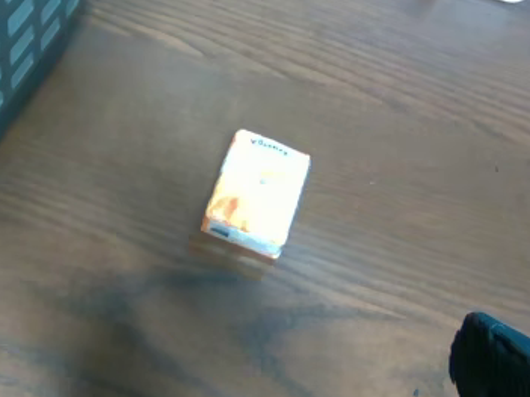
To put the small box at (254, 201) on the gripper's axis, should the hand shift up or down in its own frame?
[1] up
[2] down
2
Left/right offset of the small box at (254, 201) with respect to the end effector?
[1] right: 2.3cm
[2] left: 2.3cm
1
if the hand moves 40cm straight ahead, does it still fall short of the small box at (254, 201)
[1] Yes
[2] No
2
